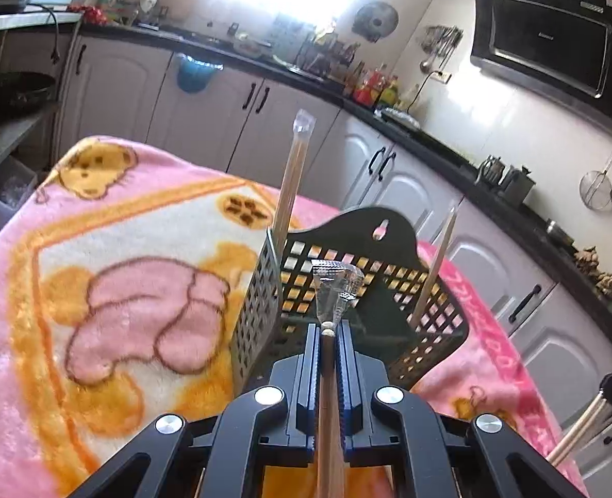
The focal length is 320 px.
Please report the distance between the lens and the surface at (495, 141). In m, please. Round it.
1.29 m
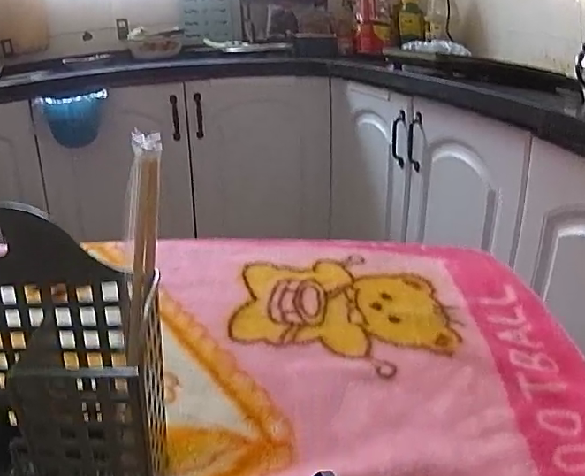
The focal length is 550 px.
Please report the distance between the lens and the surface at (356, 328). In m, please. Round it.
0.46 m
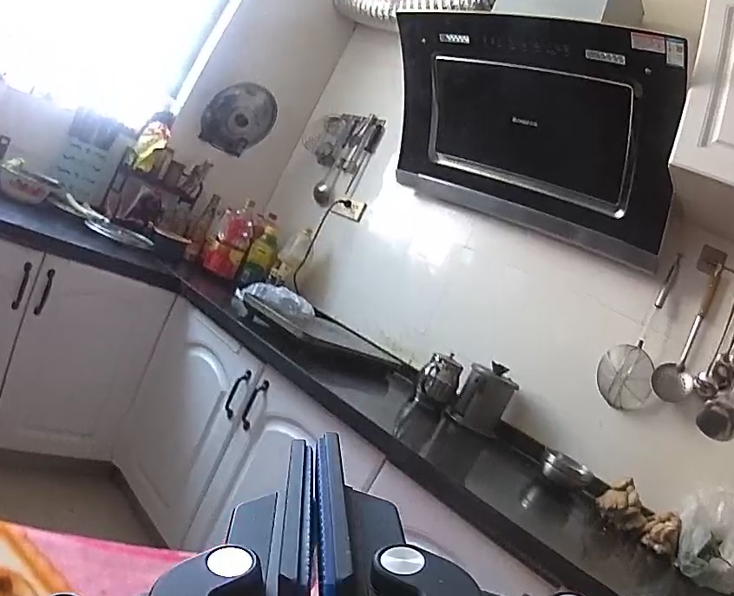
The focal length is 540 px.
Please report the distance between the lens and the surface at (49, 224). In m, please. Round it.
1.23 m
